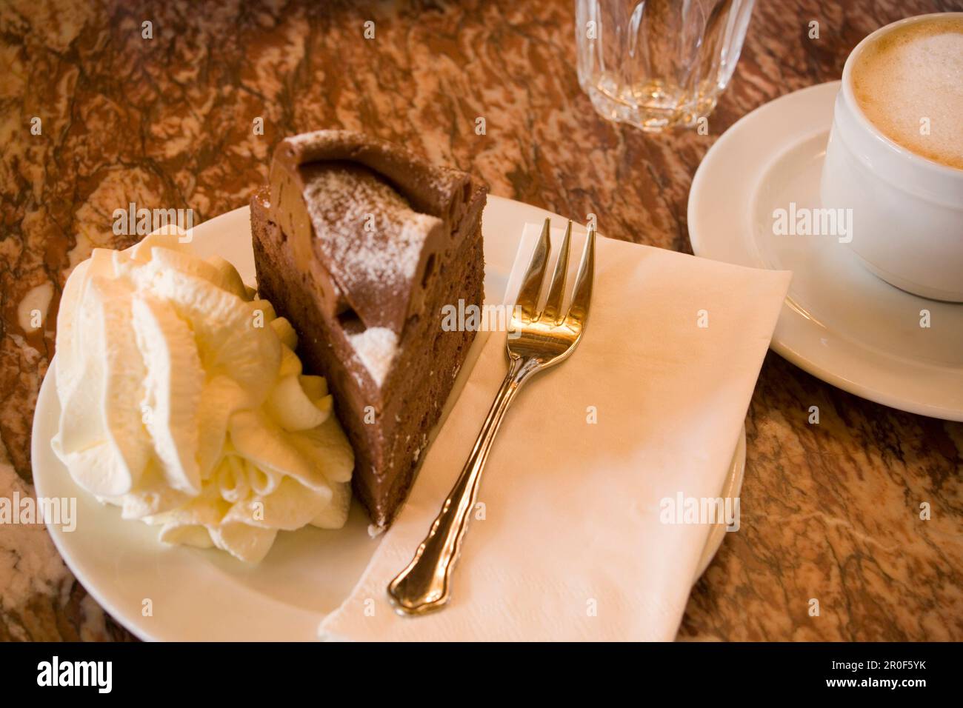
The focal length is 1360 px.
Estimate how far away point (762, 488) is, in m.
0.438
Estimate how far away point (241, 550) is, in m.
0.396
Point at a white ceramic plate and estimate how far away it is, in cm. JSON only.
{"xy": [292, 558], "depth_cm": 40.6}
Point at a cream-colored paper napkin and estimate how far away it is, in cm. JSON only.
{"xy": [588, 460], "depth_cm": 41.9}
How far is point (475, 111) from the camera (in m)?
0.580
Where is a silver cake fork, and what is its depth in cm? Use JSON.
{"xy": [524, 361], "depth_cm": 44.6}
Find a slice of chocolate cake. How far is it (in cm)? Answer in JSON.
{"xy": [372, 289], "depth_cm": 38.6}
